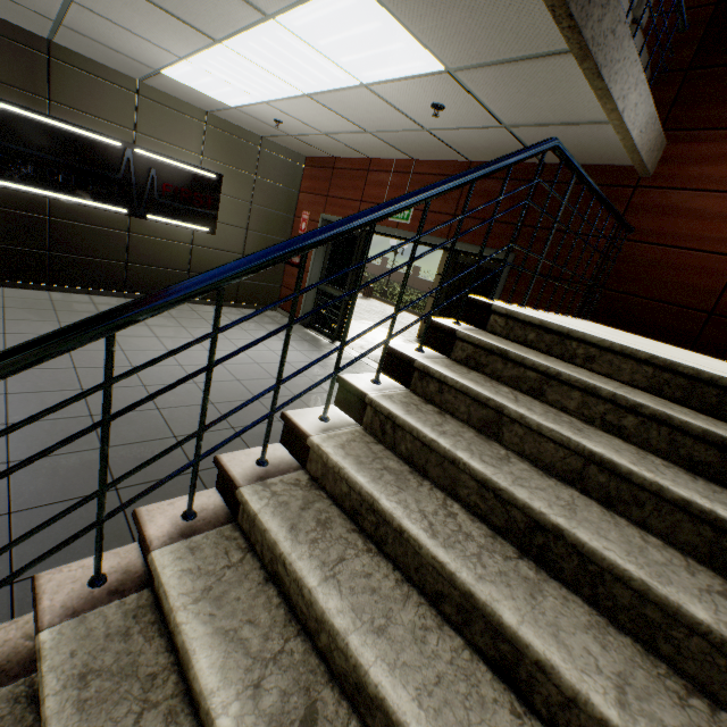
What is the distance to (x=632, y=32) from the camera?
2.93m

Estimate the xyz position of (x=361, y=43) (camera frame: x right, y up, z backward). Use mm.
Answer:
(-13, 2433, -2766)

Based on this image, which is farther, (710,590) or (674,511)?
(674,511)

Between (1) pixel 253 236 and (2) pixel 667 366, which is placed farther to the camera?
(1) pixel 253 236

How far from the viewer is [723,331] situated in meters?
3.19

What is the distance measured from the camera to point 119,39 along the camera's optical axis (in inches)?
157

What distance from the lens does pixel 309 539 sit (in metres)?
1.27

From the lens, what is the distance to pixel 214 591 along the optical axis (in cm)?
119

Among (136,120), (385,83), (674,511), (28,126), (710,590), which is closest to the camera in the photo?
(710,590)

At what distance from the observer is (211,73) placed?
425 centimetres

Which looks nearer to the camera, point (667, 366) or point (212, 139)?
point (667, 366)

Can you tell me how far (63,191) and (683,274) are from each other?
305 inches

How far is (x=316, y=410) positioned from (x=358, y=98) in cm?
361

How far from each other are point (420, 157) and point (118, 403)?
4.96 metres

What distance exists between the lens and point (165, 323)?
5.65 meters

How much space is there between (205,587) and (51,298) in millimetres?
6100

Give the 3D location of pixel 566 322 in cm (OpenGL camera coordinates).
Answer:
(132, 27, -237)

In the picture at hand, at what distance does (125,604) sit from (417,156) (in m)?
5.79

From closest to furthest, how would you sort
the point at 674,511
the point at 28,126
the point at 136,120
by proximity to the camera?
1. the point at 674,511
2. the point at 28,126
3. the point at 136,120

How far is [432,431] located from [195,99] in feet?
21.3

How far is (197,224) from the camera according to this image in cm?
658

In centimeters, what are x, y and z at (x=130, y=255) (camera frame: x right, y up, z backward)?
(-394, 183, -614)

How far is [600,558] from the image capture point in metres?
1.04
